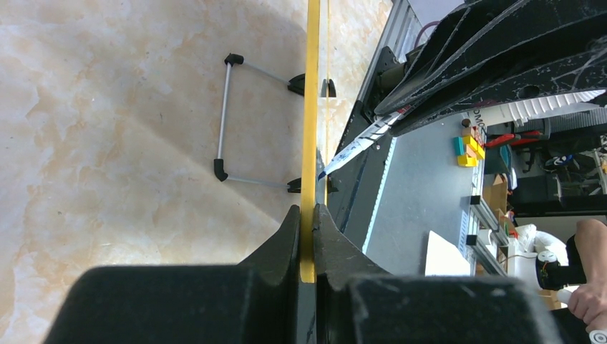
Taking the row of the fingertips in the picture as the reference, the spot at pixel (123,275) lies below it.
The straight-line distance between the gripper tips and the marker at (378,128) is 8 cm.
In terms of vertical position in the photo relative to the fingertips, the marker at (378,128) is further up.
